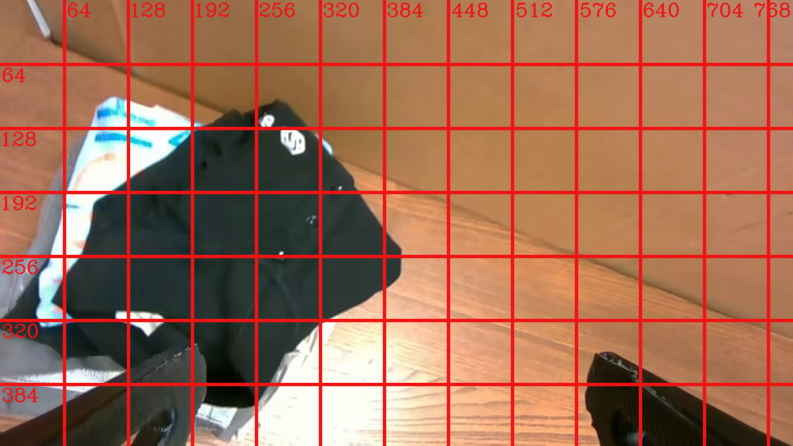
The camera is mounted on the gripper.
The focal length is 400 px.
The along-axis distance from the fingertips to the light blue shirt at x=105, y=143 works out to 24.7 cm.
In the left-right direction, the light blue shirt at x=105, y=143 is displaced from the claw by 23.6 cm left.
